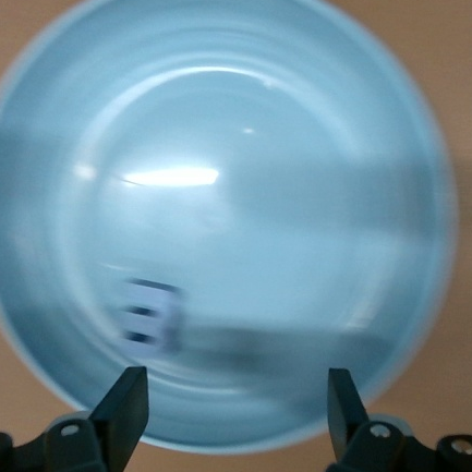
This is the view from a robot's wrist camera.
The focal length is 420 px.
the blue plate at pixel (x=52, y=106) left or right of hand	left
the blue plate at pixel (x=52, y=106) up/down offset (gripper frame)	up by 4.7 inches
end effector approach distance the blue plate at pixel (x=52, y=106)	1.0 inches
